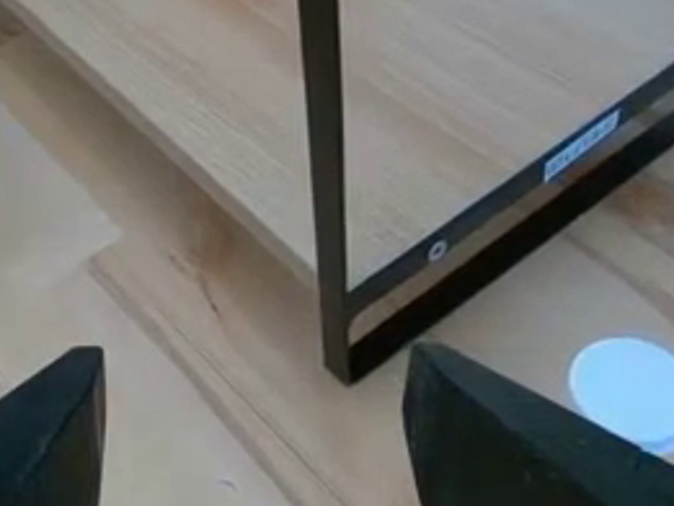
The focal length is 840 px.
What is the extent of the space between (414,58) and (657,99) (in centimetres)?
7.9

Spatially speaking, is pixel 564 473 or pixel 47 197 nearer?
pixel 564 473

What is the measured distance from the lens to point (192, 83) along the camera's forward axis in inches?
11.71

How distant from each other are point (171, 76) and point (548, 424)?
0.801ft

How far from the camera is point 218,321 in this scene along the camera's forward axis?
0.946 feet

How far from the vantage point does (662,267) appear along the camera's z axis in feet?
0.983

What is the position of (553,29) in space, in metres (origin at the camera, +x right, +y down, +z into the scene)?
(0.073, -0.078, 0.307)

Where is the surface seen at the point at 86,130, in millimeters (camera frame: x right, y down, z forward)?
(-109, -53, 352)

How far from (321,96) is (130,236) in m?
0.156

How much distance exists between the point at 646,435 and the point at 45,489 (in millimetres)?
153

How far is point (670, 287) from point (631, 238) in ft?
0.071

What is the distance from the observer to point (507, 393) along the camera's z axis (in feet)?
0.305

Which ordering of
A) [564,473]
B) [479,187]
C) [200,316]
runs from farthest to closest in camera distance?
[200,316] → [479,187] → [564,473]

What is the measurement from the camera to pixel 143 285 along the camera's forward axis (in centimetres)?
29.9

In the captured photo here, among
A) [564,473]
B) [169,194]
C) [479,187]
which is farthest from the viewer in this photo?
[169,194]

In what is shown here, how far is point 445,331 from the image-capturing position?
0.933ft

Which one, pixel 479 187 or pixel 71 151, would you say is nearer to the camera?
pixel 479 187

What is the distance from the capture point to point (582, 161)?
30.5 cm

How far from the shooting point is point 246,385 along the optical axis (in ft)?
0.893

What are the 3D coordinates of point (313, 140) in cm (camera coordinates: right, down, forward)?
(-0.6, -2.5, 19.2)

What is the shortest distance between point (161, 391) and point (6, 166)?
0.135 metres

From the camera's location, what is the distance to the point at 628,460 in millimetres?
78

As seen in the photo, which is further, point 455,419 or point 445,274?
point 445,274
